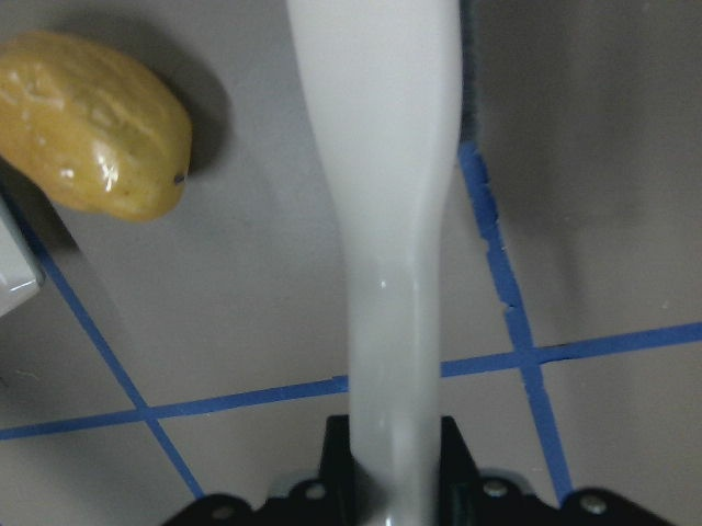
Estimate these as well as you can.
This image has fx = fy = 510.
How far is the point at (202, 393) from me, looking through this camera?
Around 30.5 centimeters.
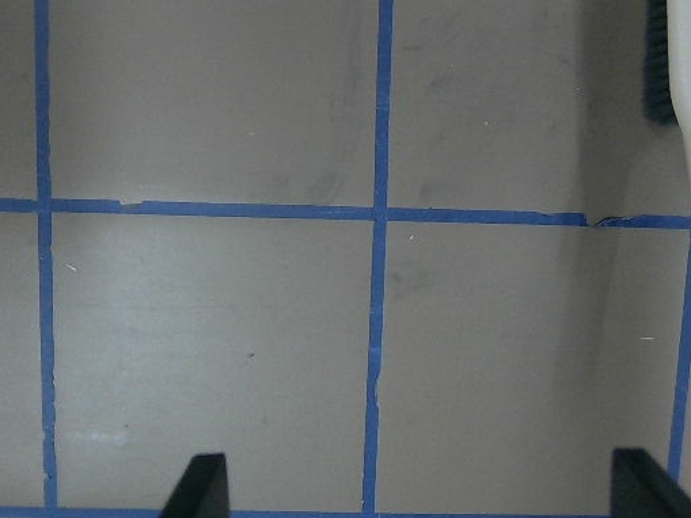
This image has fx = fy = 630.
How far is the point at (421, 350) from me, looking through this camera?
Around 47.8 centimeters.
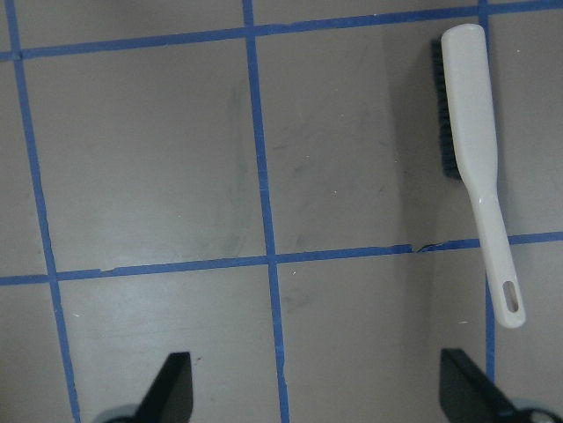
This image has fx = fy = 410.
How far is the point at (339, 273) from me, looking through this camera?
Around 45.1 centimeters.
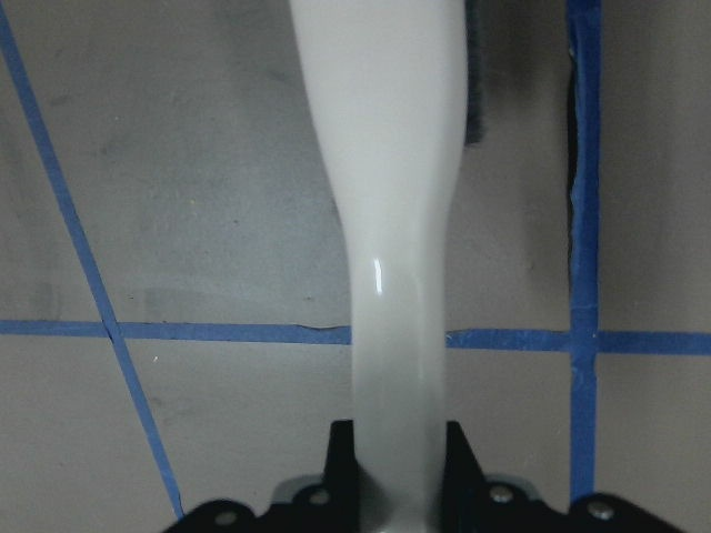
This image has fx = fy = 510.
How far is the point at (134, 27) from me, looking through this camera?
Around 20.8 centimeters.
